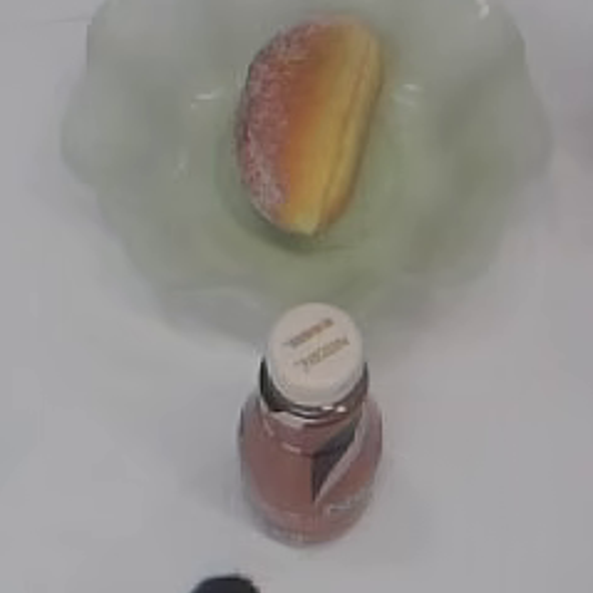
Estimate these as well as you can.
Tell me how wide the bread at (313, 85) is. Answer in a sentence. The width of the bread at (313, 85) is 5.7 cm.
